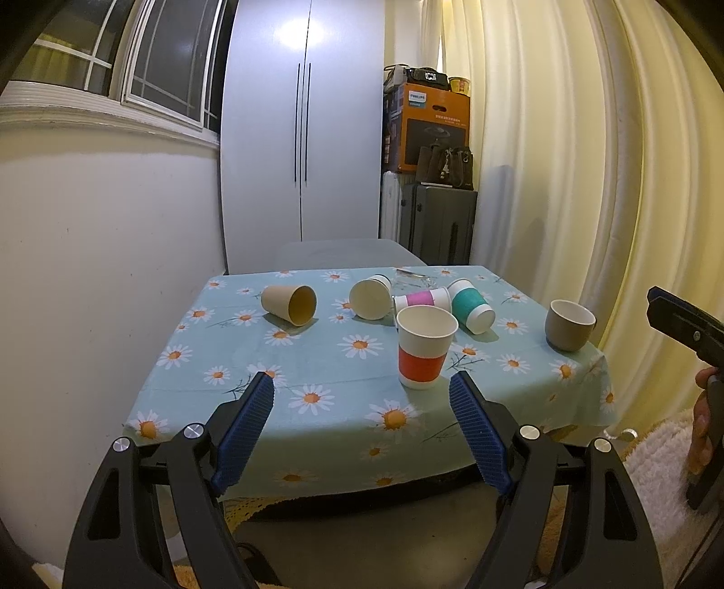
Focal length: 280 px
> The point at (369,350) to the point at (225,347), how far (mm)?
228 mm
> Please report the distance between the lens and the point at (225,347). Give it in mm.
401 mm
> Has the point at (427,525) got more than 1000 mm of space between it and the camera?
No
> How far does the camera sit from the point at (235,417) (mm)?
81 mm
